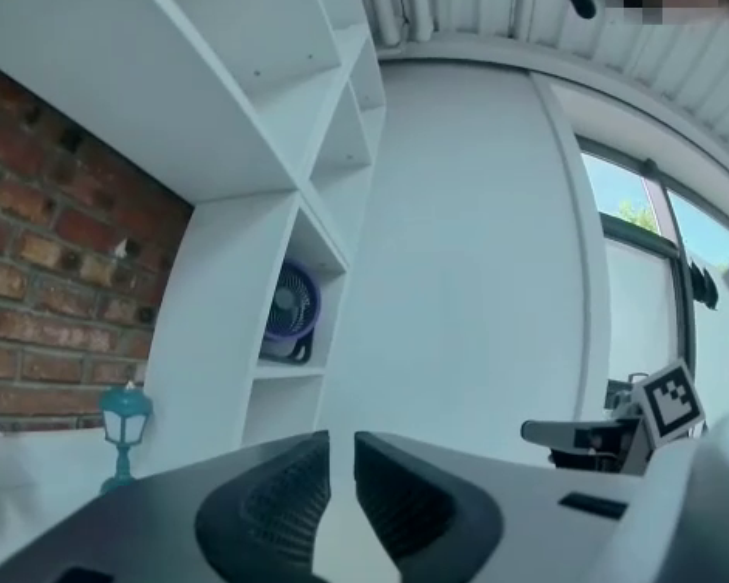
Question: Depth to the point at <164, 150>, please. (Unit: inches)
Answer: Somewhere near 9.0 in.

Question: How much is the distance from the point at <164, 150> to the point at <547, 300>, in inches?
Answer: About 37.0 in.

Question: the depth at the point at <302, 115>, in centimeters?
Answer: Around 33.7 cm.

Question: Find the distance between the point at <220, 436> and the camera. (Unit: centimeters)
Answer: The point at <220, 436> sits about 23.2 cm away.

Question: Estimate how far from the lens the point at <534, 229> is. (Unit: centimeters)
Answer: Looks like 70.2 cm.

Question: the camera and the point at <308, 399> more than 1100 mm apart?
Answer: no

